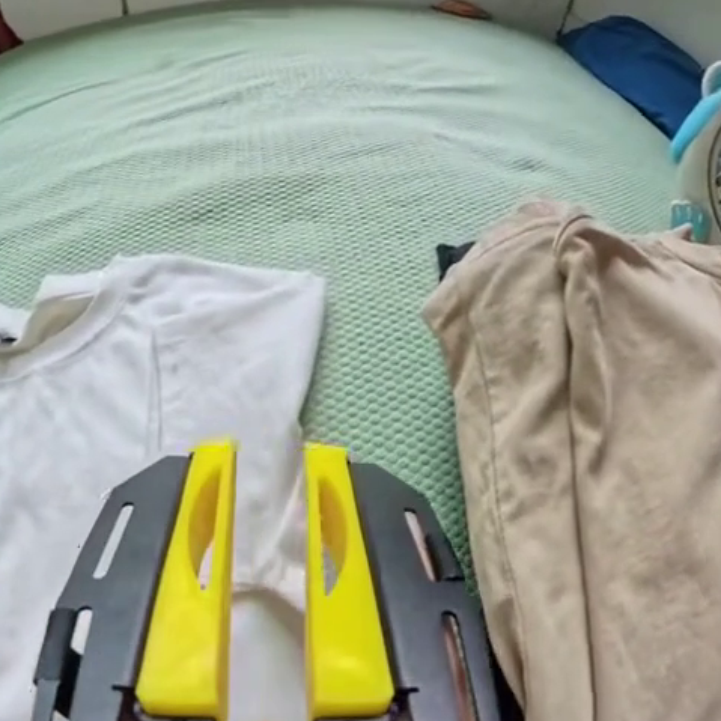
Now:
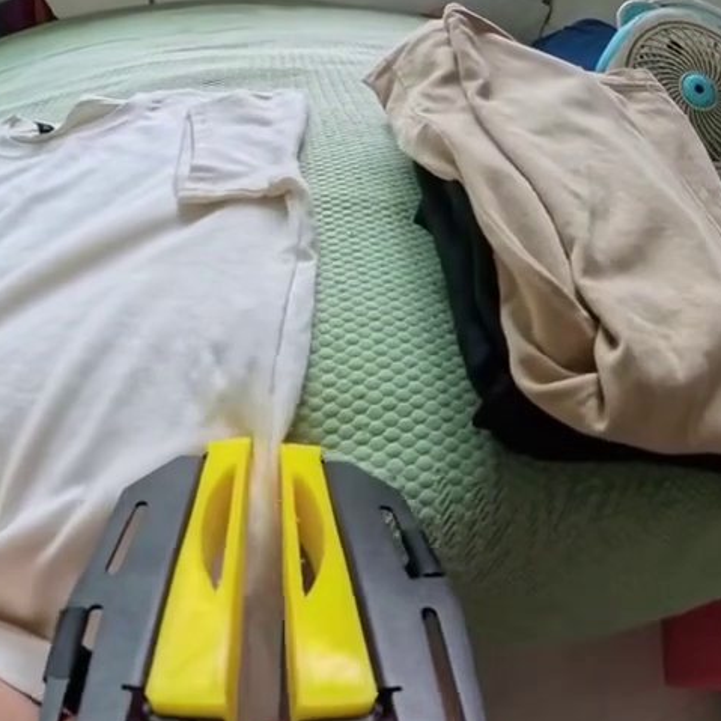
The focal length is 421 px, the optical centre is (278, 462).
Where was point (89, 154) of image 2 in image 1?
[64, 406]
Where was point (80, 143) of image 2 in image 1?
[49, 377]
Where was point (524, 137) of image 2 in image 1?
[623, 608]
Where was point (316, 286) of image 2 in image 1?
hidden
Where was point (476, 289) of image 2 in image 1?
out of view
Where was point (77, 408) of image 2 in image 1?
out of view
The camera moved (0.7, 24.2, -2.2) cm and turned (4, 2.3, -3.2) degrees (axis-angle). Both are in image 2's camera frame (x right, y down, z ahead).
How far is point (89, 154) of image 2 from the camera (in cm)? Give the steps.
Same point in image 1: (64, 406)
Lens distortion: too large to triangulate
Depth ≈ 29.3 cm
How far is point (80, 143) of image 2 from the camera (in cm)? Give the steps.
Same point in image 1: (49, 377)
Lens distortion: too large to triangulate
Depth ≈ 30.1 cm
